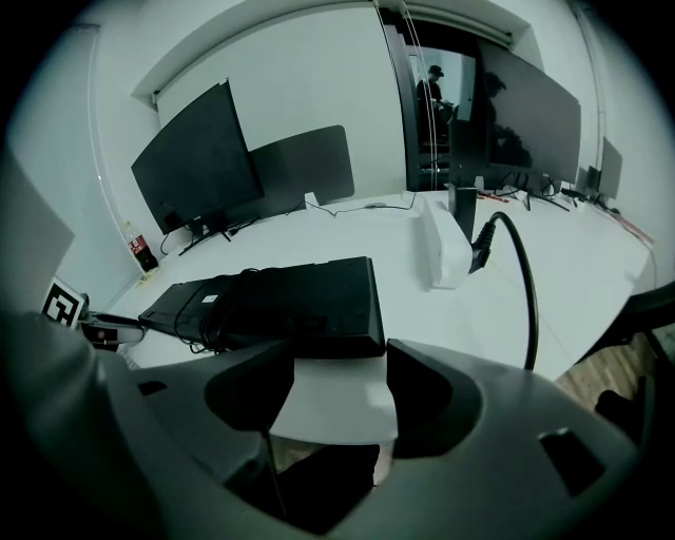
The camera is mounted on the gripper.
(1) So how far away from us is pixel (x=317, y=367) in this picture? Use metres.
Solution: Approximately 0.132 metres.
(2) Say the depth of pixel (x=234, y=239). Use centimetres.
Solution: Approximately 46.9 centimetres.
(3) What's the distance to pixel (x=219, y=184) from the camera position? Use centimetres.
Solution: Approximately 40.2 centimetres.
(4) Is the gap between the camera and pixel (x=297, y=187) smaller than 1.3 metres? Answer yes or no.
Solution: Yes.
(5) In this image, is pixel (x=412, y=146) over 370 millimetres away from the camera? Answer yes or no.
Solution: Yes.
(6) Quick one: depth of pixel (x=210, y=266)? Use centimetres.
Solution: Approximately 34.4 centimetres.
